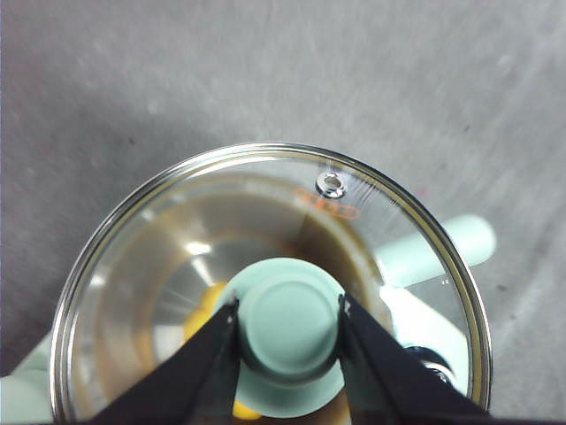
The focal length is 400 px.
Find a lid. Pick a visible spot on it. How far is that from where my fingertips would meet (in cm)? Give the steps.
Where the fingertips would meet: at (292, 309), depth ≈ 12.3 cm
Lid: at (234, 207), depth ≈ 16.6 cm
Ahead = object depth − fingertip depth = 16.6 − 12.3 = 4.3 cm
Right of the fingertips ≈ -2.4 cm
Down from the fingertips ≈ -3.2 cm
Straight-line distance = √(ahead² + right² + down²) = √(4.3² + (-2.4)² + (-3.2)²) = 5.9 cm
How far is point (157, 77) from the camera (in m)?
0.385
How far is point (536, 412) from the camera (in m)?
0.330
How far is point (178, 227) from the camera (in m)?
0.161
